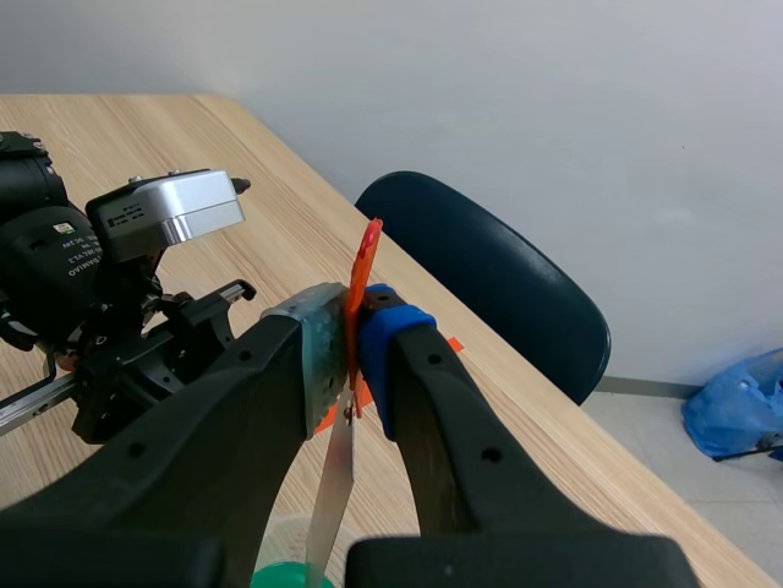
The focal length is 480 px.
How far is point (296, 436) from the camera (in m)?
0.107
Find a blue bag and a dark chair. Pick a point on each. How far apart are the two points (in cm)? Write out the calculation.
Blue bag: at (734, 417), depth ≈ 163.0 cm
Dark chair: at (502, 268), depth ≈ 66.6 cm
Difference across the image ≈ 111.6 cm
Depth difference = 163.0 - 66.6 = 96.4 cm
Total distance = sqrt(difference across the image^2 + depth difference^2) = sqrt(111.6^2 + 96.4^2) = 147.5 cm
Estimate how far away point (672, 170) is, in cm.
112.6
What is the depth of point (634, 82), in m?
0.964
